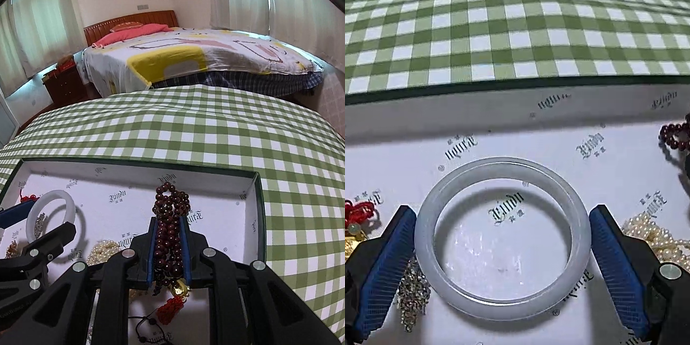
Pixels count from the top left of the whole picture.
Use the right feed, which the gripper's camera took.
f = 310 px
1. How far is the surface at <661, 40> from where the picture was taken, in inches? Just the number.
8.6
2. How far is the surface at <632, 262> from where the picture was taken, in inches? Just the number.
3.3
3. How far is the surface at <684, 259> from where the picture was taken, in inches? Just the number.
5.1
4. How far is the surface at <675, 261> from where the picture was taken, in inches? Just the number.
5.0
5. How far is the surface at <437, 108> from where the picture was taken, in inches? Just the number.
5.8
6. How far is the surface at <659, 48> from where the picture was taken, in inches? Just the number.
8.5
